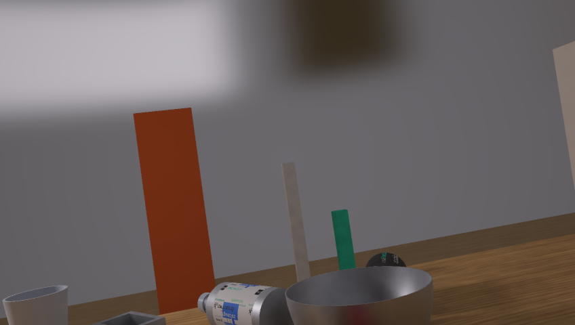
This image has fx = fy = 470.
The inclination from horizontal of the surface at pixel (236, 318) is 89 deg.
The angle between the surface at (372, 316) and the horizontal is 82 deg.
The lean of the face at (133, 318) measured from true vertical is 1 deg.
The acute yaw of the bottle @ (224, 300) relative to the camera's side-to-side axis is 46 deg.
